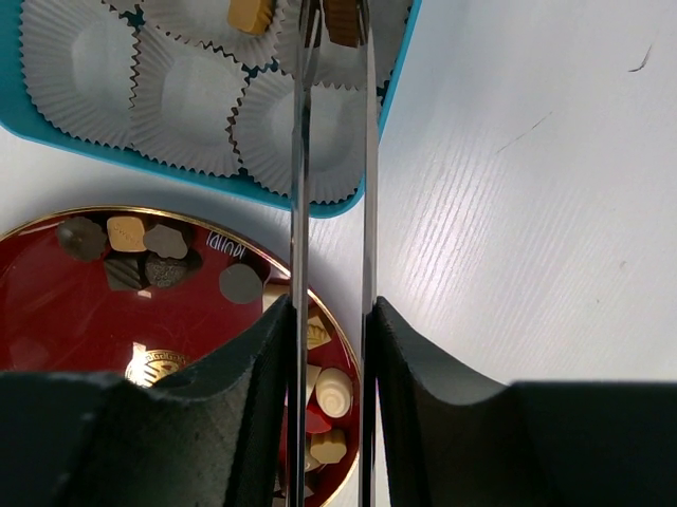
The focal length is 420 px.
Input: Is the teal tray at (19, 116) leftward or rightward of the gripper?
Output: Left
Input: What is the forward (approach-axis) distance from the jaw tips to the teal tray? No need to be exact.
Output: 0.10 m
